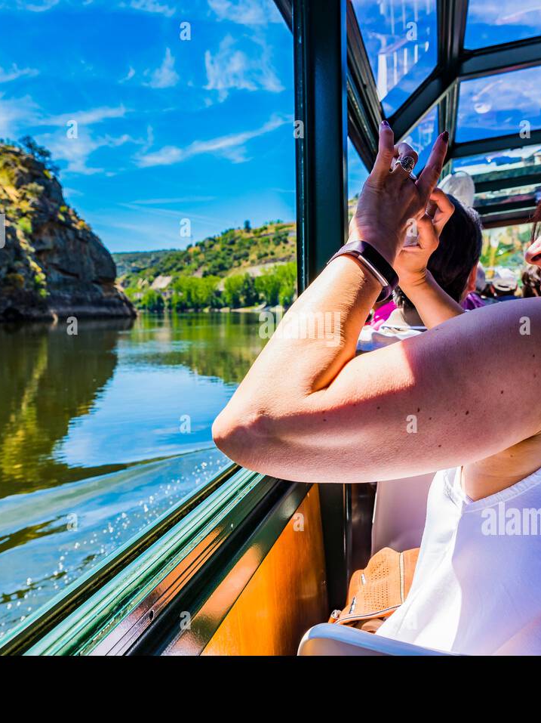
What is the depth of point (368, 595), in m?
1.130
